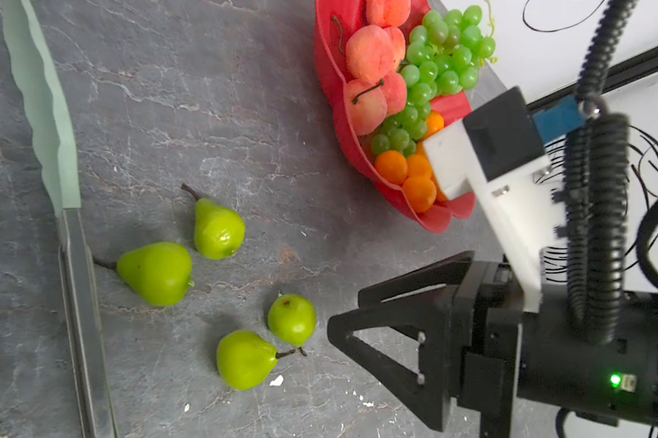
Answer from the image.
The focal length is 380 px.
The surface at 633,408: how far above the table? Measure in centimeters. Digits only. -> 17.4
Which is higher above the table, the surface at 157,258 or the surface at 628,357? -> surface at 628,357
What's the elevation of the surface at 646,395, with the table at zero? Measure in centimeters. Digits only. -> 17.9
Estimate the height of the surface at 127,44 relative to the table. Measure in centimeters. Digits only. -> 0.0
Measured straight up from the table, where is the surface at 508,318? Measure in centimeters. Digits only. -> 14.6
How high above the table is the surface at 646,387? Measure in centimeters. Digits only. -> 18.0
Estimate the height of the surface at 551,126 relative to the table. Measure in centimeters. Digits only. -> 16.9
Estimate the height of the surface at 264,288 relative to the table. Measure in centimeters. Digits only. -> 0.0
